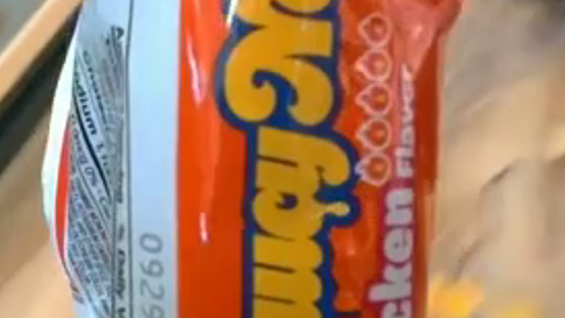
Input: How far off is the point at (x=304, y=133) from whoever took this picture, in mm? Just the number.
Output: 62
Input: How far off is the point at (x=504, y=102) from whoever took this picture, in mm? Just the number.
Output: 558
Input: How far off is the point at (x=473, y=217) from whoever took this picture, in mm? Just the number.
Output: 473
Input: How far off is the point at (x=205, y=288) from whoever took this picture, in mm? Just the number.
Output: 62
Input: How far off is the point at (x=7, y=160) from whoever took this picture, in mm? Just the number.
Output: 340
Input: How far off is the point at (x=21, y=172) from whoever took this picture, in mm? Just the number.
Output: 342
